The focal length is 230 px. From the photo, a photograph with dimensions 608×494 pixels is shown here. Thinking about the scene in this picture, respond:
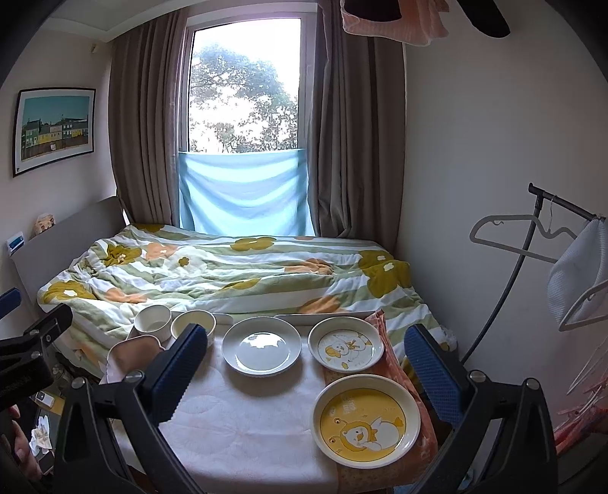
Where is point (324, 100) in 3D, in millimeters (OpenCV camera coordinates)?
(123, -985, 1207)

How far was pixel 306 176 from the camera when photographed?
1.618 meters

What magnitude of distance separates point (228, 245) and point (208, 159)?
715mm

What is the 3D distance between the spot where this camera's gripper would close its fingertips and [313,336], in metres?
0.426

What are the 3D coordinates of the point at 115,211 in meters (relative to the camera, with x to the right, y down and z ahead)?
(-1.439, -0.358, 1.310)

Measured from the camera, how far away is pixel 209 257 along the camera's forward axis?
4.054 feet

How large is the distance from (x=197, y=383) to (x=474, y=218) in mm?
1047

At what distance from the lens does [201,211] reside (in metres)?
1.677

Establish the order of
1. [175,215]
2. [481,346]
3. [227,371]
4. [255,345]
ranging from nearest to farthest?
[227,371] < [255,345] < [481,346] < [175,215]

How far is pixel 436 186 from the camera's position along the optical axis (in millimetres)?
1003

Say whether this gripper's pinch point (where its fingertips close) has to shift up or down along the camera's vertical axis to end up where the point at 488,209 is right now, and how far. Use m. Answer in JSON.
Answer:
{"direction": "up", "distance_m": 0.217}

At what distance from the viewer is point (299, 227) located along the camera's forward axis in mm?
1789

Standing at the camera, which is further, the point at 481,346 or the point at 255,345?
the point at 481,346

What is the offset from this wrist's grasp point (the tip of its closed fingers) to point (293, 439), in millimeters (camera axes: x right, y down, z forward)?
(-20, 276, 186)

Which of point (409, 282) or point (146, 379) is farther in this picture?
point (409, 282)

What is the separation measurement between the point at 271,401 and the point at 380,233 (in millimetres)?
1385

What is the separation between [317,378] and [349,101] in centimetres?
144.1

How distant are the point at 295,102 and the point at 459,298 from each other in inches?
63.73

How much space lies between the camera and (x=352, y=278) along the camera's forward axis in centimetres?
102.6

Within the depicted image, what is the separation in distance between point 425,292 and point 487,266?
1.652ft

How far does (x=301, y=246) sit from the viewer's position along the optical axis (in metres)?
1.363

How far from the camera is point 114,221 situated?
51.12 inches

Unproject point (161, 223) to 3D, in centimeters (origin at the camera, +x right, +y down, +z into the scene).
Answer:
(-112.2, -27.9, 156.2)

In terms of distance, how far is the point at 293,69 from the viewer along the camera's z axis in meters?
1.297

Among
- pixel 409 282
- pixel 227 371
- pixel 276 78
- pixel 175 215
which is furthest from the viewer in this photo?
pixel 175 215

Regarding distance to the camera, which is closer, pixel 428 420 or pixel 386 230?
pixel 428 420

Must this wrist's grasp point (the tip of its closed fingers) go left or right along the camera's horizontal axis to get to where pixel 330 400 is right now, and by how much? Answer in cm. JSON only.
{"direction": "right", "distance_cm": 4.7}
